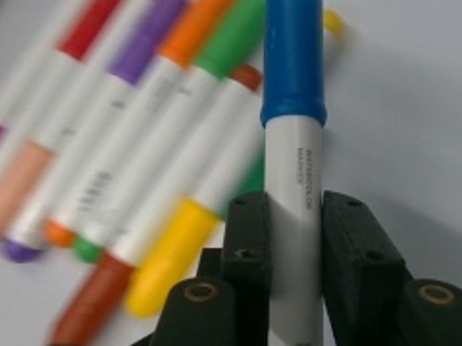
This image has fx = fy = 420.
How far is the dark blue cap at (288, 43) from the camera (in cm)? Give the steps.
Real size ≈ 1.3 cm
Opposite edges: (265, 43), (322, 45)
Apparent size = sqrt((322 - 265)^2 + (45 - 43)^2) = 57 px
Depth = focal length * real size / apparent size = 420 * 1.3 / 57 = 9.6 cm
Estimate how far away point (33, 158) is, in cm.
18.1
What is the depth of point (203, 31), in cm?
17.3
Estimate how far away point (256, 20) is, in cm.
17.0
